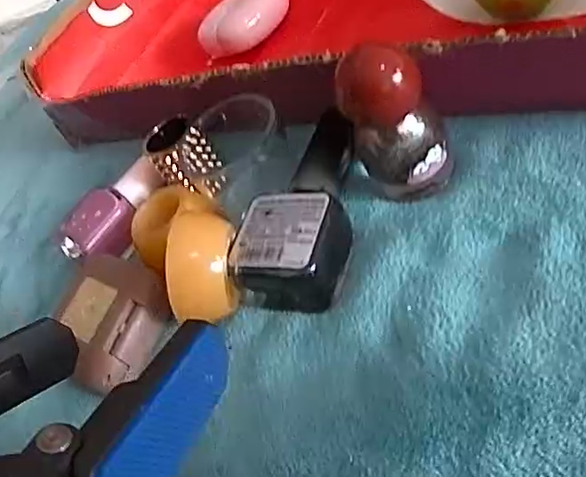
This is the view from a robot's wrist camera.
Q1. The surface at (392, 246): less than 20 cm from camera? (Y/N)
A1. Y

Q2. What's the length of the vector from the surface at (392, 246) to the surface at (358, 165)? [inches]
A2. roughly 1.7 in

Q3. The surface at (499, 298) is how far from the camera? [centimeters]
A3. roughly 14.3 cm

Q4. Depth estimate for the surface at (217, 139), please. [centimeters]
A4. roughly 23.4 cm

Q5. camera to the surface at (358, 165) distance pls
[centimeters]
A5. roughly 19.9 cm

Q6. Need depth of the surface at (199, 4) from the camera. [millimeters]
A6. roughly 340 mm

